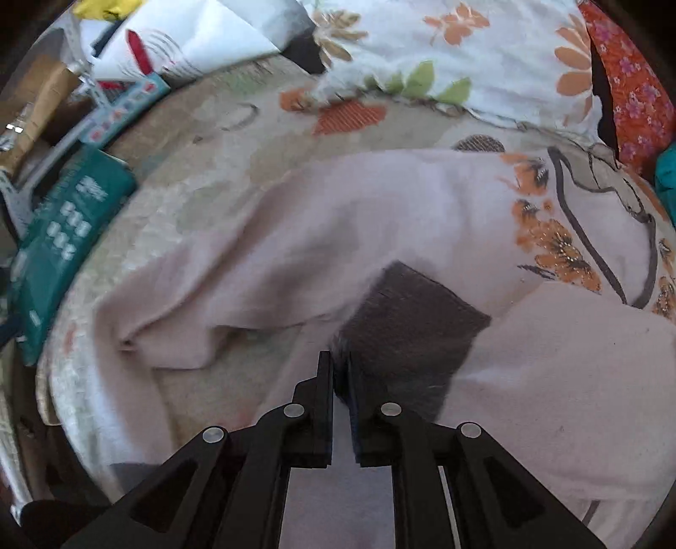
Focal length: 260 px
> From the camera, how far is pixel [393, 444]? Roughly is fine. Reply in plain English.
Pixel [393, 444] appears at a camera distance of 7 cm.
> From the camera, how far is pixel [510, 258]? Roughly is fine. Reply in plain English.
Pixel [510, 258] appears at a camera distance of 14 cm.
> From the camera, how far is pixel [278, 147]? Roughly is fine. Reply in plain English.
Pixel [278, 147] appears at a camera distance of 25 cm.
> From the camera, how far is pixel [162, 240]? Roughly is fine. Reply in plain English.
Pixel [162, 240] appears at a camera distance of 21 cm.
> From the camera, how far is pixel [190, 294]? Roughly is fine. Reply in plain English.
Pixel [190, 294] appears at a camera distance of 16 cm.
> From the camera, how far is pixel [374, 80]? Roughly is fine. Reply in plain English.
Pixel [374, 80] appears at a camera distance of 25 cm.
